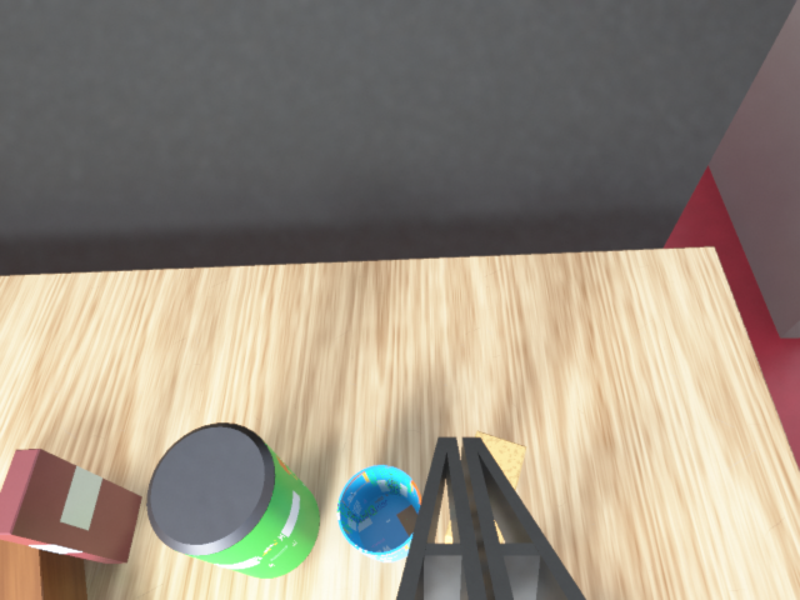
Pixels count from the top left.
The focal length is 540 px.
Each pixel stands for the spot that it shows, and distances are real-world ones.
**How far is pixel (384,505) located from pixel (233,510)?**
137 mm.

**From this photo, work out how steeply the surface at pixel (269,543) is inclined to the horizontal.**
90°.

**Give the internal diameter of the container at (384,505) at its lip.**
48 mm.

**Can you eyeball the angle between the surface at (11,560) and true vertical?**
90°.

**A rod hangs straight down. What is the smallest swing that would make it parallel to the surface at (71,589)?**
0°.

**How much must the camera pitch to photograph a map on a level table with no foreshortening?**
33°.

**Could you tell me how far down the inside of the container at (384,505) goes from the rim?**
57 mm.

